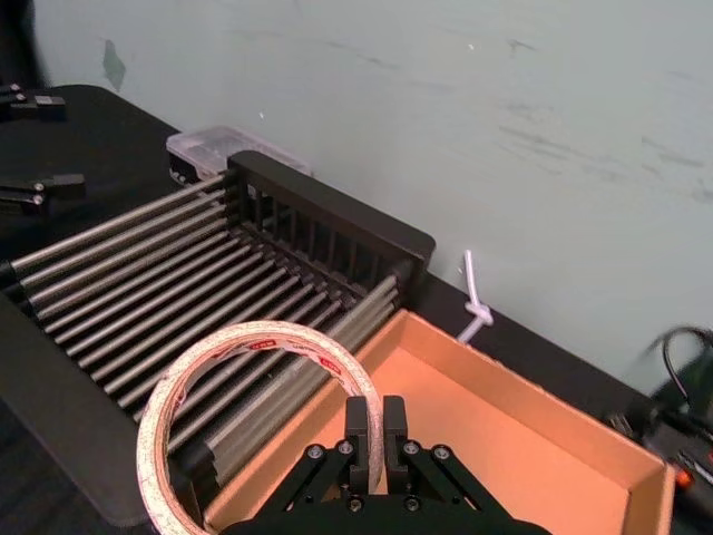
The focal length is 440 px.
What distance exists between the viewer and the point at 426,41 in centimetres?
35.6

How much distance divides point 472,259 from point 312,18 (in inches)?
10.91

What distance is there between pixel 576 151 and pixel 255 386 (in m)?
0.292

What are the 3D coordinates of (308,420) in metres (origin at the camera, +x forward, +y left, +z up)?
(0.272, 0.032, -0.091)

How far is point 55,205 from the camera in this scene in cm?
46.4

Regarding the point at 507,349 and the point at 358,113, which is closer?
the point at 507,349

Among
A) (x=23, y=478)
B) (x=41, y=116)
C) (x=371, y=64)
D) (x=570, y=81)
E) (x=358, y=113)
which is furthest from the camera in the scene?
(x=358, y=113)

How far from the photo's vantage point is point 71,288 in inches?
12.81

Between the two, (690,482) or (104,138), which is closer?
(690,482)

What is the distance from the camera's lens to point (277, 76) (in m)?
0.479

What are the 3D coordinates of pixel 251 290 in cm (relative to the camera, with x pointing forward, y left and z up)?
(38.0, 9.4, -1.4)

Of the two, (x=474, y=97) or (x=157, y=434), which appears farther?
(x=474, y=97)

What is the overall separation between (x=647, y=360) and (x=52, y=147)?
70.7 centimetres

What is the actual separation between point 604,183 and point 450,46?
15.9 cm

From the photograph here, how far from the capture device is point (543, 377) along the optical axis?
361mm

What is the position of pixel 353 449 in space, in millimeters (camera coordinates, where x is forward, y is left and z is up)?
(156, 2, -63)

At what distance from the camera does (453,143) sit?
1.247ft

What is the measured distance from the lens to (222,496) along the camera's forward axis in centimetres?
22.5

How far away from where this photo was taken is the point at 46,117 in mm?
338

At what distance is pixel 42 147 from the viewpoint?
0.561 meters

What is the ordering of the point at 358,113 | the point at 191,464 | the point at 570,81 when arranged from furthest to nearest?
the point at 358,113 > the point at 570,81 > the point at 191,464

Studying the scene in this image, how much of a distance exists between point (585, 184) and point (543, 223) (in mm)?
46

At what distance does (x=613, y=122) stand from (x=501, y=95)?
8.2 centimetres
